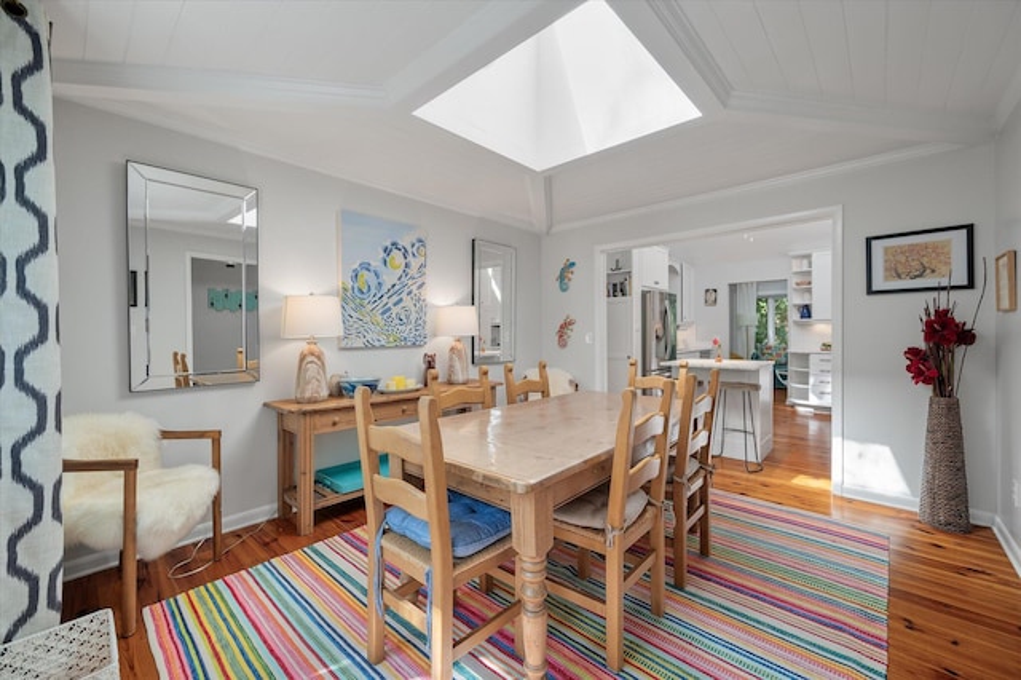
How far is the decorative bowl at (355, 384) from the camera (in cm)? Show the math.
Endpoints: (339, 386), (378, 387)
True size ~ 26.8 cm
Size in the image = sqrt((378 - 339)**2 + (387 - 386)**2) = 39 px
Focal length ~ 450 px
Depth = focal length * true size / size in the image = 450 * 26.8 / 39 = 309.2 cm
